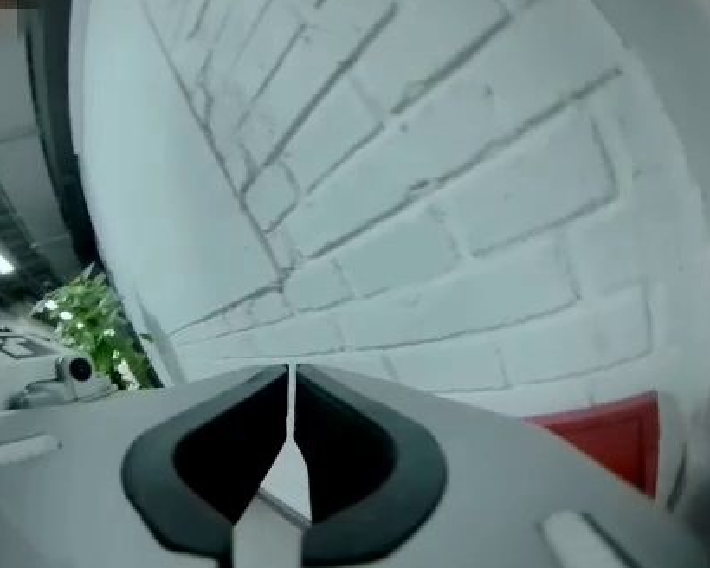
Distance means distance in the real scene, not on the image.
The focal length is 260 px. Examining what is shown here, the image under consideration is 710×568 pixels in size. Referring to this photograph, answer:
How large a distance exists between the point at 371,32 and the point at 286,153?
5.64 inches

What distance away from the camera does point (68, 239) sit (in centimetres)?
191.8

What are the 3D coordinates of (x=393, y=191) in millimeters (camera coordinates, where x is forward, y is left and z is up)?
(213, -34, 76)

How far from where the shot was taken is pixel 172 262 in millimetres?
559

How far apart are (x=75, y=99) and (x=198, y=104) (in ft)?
5.094

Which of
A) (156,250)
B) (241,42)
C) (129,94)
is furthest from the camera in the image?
(156,250)

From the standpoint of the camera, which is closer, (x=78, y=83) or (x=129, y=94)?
(x=129, y=94)

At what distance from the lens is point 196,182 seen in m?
0.359

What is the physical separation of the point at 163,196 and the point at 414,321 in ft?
1.829

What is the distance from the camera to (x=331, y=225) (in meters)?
0.260

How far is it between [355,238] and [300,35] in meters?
0.206

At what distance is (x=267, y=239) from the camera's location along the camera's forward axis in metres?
0.319

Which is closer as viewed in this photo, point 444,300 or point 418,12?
point 418,12

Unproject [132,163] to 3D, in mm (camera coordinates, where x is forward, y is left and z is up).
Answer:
(507, 604, 318)

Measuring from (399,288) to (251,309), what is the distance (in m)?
0.263

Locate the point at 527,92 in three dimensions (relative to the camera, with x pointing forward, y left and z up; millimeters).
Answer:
(134, -119, 117)

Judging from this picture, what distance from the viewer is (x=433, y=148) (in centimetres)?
18.2

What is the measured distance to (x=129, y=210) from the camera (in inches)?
26.22

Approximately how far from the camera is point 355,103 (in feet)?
0.624

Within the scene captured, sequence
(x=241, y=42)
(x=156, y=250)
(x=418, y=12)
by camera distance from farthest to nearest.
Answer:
(x=156, y=250) > (x=241, y=42) > (x=418, y=12)

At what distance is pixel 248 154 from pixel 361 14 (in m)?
0.199

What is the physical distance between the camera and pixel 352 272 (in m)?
0.273

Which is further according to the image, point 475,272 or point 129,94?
point 129,94
